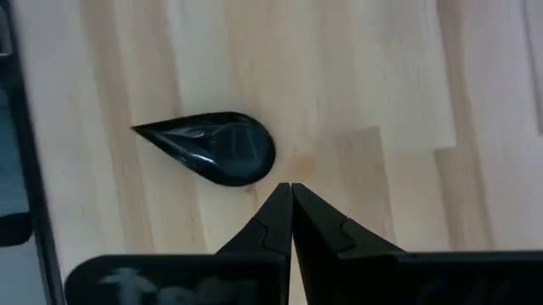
**How far off is the point at [366, 17] from whoever took this picture?
A. 17.5 cm
B. 8.2 cm
C. 37.3 cm**
A

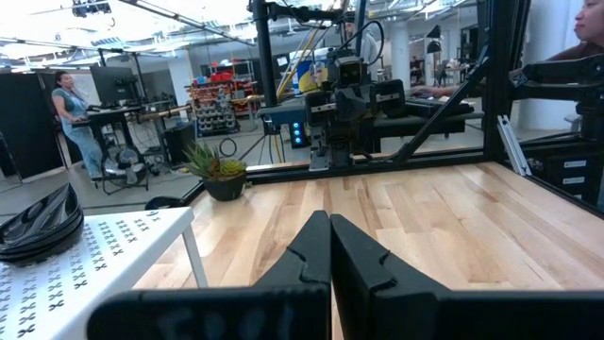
**How far off is the point at [583, 173] from whoever took this picture?
A. 74.9 cm
B. 34.5 cm
C. 162.8 cm**
A

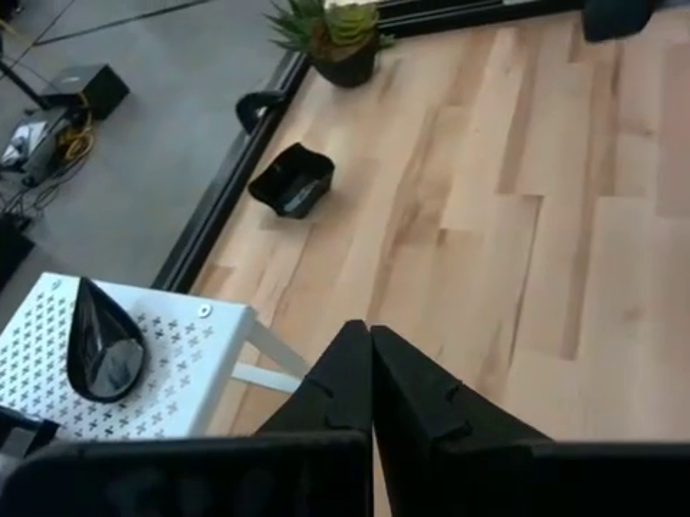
**How far off is the point at [141, 68] from whoever took this picture?
A. 1193.3 cm
B. 770.8 cm
C. 498.0 cm
D. 321.7 cm**
D

